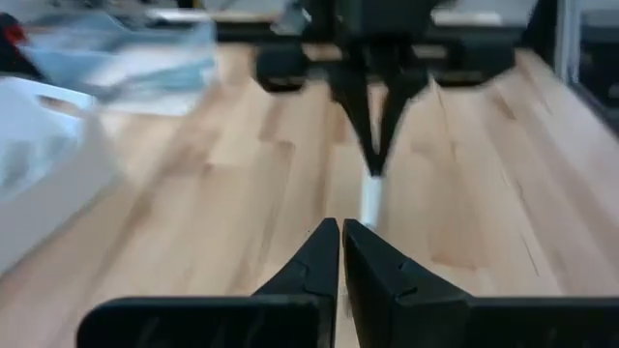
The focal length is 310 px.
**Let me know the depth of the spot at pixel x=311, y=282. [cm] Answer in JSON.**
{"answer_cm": 6.2}

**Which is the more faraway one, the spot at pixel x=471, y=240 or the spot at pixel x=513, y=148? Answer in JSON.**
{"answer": "spot at pixel x=513, y=148"}

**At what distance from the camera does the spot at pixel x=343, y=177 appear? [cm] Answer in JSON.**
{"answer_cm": 31.2}

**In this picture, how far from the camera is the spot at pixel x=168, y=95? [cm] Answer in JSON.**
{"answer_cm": 43.7}

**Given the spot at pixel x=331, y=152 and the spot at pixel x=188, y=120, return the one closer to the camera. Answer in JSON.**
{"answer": "spot at pixel x=331, y=152"}

